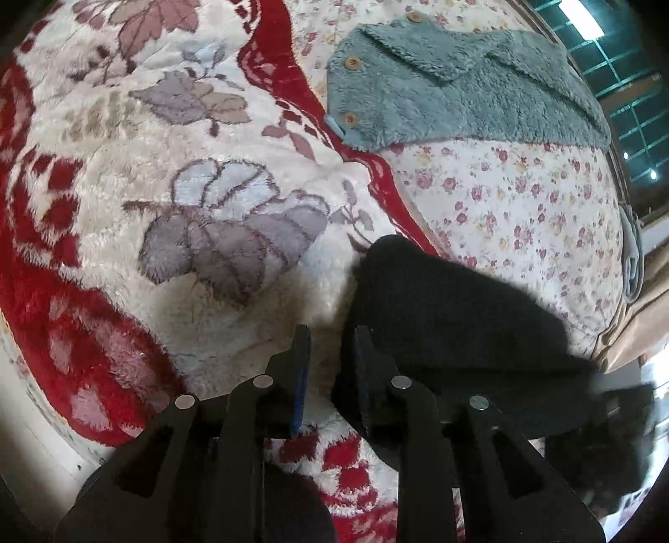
| fuzzy leaf-pattern blanket position in the image | (x=218, y=217) |
| nearest to cam (the spot at pixel (x=122, y=323)|the floral quilt at (x=523, y=209)) | the spot at pixel (x=122, y=323) |
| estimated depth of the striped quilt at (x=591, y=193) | not in frame |
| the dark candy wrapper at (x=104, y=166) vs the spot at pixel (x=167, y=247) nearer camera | no dark candy wrapper in this image |
